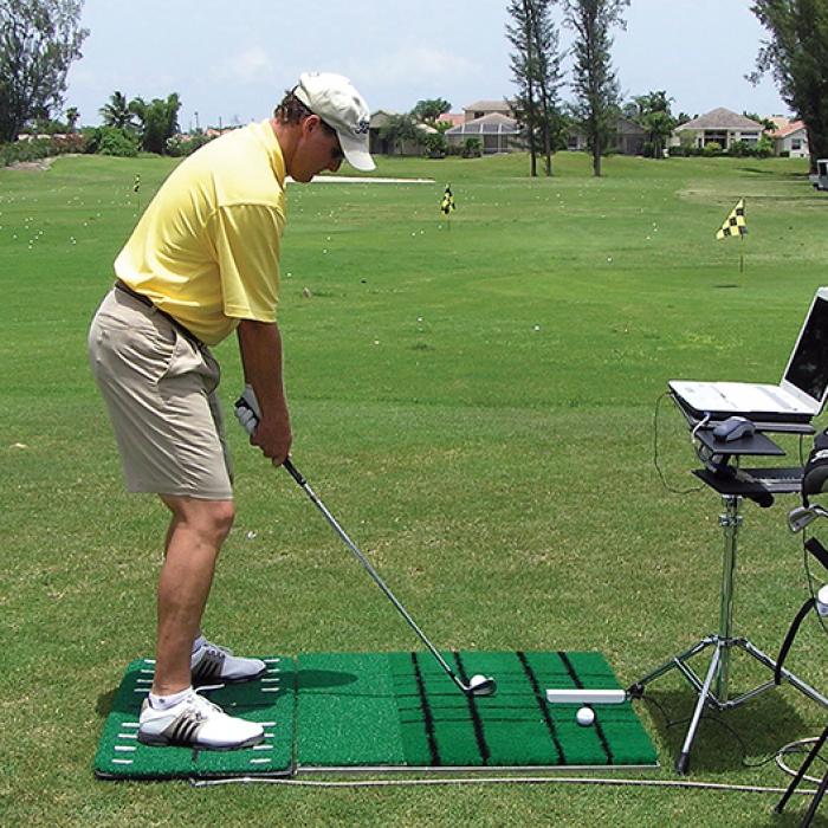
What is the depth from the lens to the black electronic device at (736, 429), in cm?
356.1
